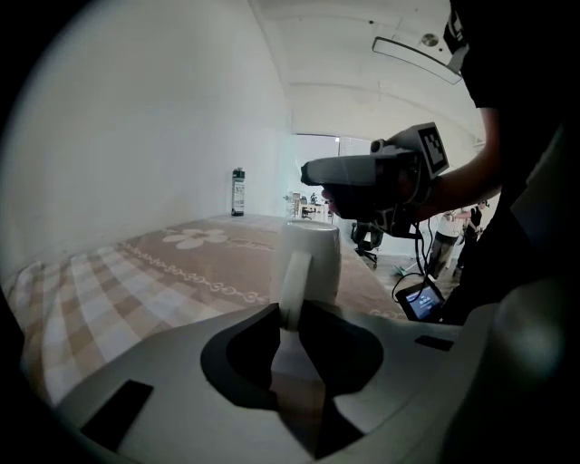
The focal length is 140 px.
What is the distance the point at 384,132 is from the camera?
2.11 meters

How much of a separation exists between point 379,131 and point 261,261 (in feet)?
11.06

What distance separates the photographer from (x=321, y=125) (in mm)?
2235

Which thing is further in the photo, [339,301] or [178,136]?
[178,136]

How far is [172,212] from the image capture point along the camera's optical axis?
1.340 ft

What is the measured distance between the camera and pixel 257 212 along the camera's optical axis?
1242 mm

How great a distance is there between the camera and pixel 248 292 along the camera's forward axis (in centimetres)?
16.3

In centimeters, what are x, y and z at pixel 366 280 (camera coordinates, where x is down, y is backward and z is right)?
(8.5, -20.9, 13.1)

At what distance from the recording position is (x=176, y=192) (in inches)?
16.20

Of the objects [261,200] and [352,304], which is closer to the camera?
[352,304]

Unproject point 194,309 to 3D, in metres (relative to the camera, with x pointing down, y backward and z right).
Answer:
(0.085, -0.118, -0.104)

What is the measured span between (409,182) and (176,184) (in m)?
0.63

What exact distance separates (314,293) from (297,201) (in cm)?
309.9

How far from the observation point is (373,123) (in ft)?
6.78

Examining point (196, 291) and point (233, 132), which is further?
point (233, 132)

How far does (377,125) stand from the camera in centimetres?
207.1

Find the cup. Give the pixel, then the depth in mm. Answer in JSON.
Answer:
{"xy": [318, 257], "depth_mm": 100}

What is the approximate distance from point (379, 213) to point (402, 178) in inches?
2.23
